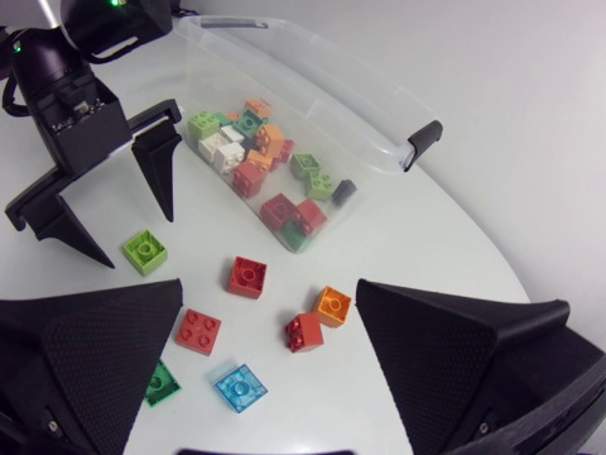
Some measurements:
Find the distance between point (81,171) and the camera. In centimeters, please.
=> 11.2
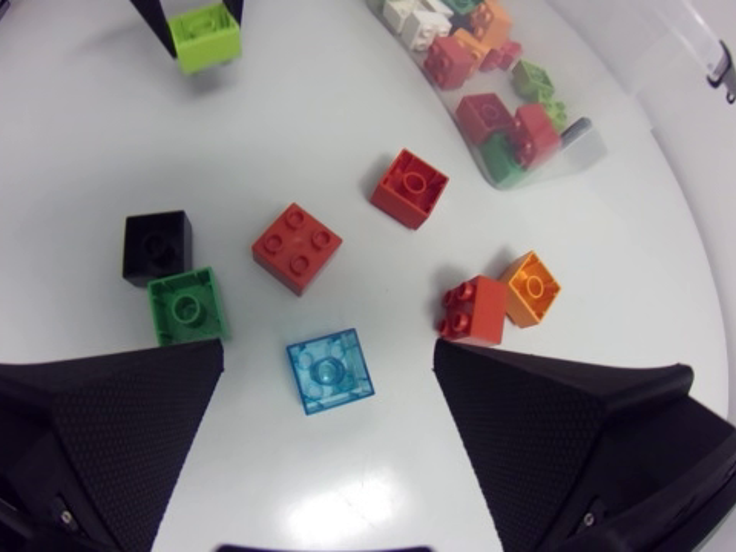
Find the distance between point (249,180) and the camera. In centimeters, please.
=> 18.4
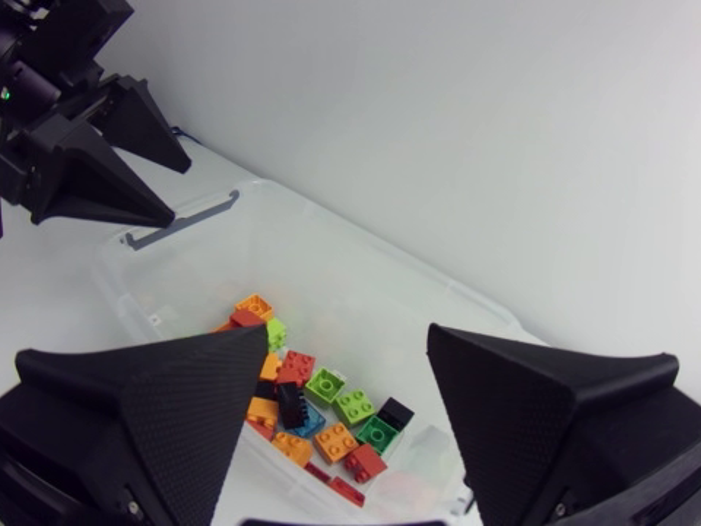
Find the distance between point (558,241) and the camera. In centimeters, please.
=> 42.1
